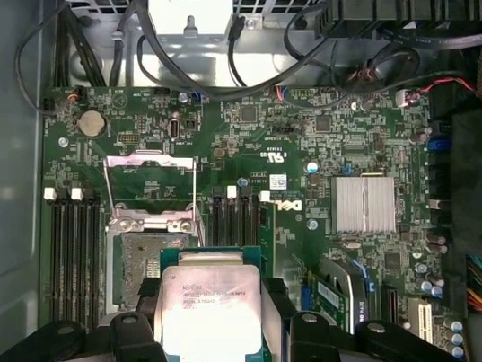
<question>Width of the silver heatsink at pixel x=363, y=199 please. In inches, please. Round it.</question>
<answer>2 inches, roughly.</answer>
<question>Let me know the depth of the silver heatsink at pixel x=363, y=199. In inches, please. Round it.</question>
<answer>It's roughly 10 inches from the lens.</answer>
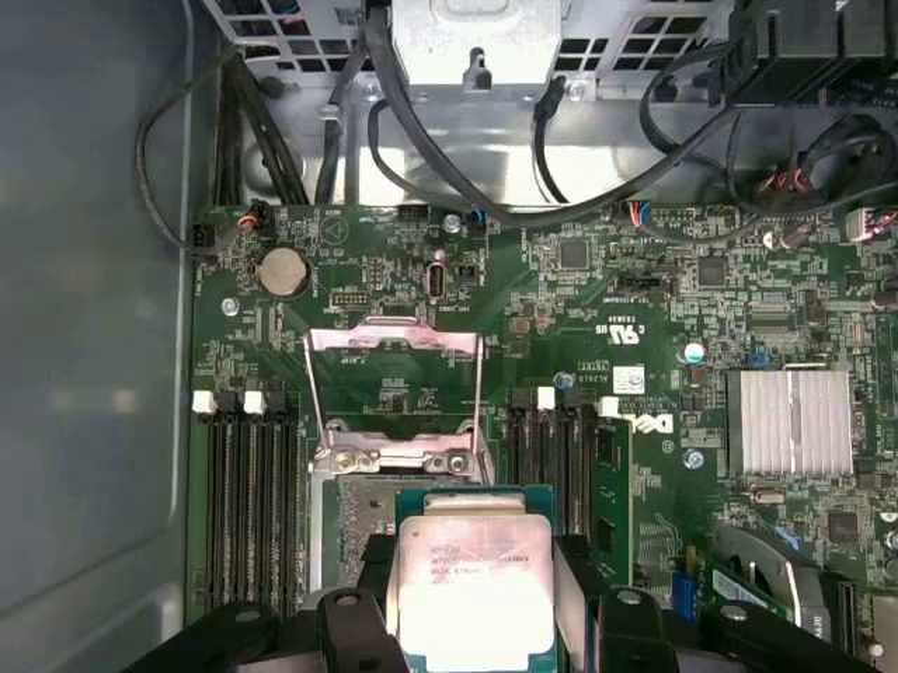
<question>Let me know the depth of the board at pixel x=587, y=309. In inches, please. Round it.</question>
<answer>It's roughly 9 inches from the lens.</answer>
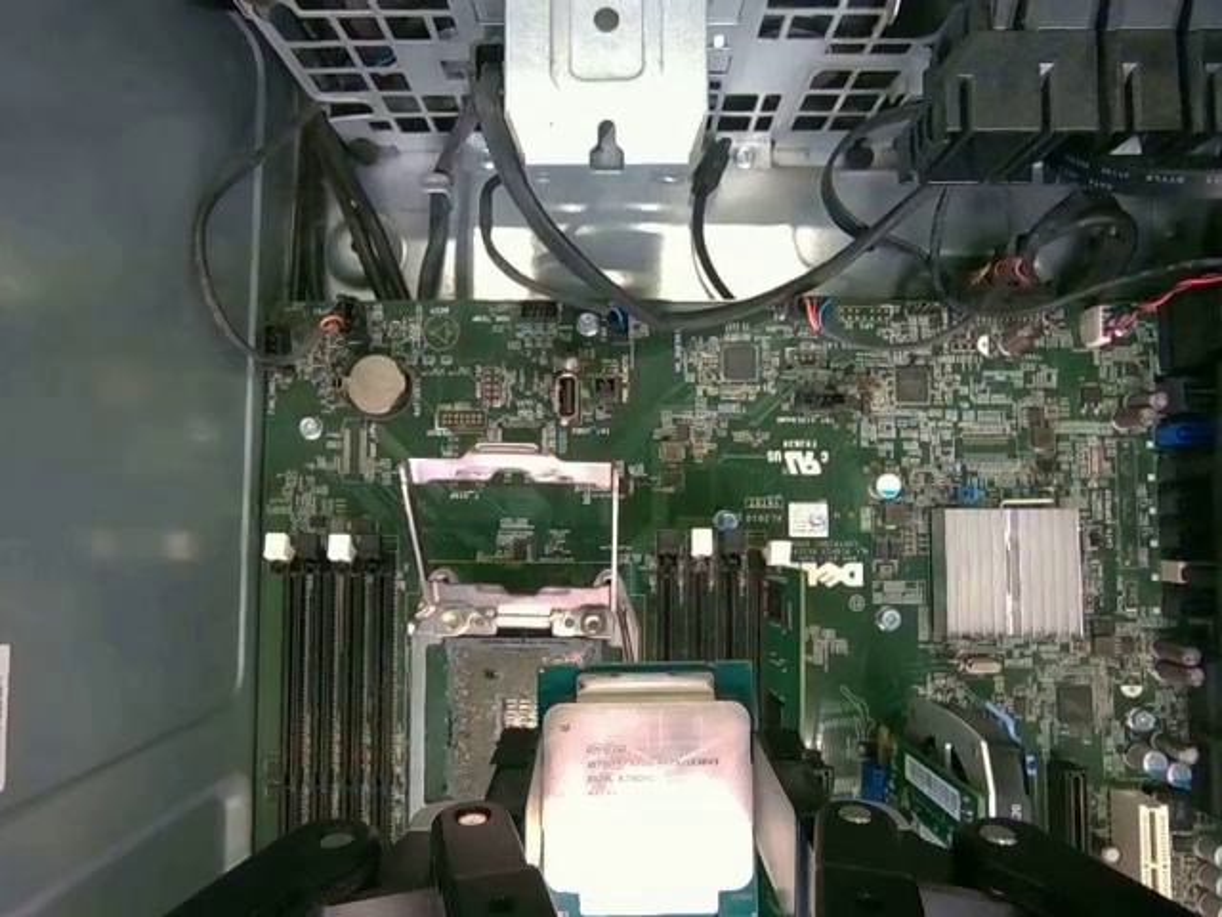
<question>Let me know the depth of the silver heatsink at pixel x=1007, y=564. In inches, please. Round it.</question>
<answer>It's roughly 9 inches from the lens.</answer>
